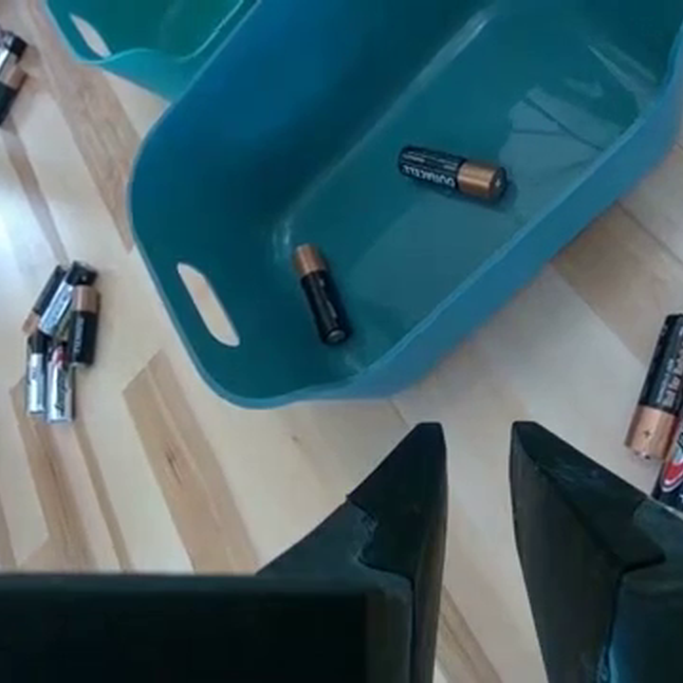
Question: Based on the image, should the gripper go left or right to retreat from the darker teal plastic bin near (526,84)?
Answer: left

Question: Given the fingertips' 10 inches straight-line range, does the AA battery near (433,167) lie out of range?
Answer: no

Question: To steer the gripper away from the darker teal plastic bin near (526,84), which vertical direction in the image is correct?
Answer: down

